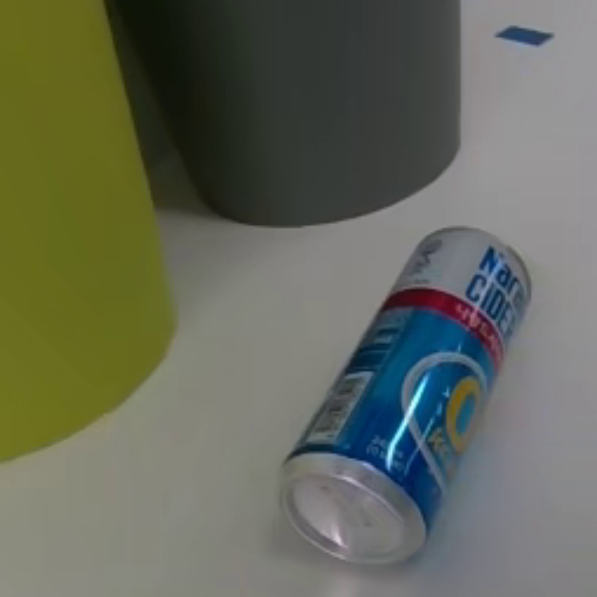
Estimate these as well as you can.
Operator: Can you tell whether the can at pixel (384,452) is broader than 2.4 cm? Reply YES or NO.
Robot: YES.
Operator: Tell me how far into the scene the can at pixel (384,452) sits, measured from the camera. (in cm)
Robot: 29.0 cm.
